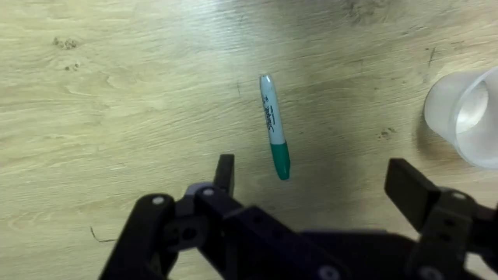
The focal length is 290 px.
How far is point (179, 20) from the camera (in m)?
0.326
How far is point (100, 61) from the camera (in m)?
0.336
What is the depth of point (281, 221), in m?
0.413
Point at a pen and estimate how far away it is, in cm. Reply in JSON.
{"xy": [275, 120], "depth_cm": 35.2}
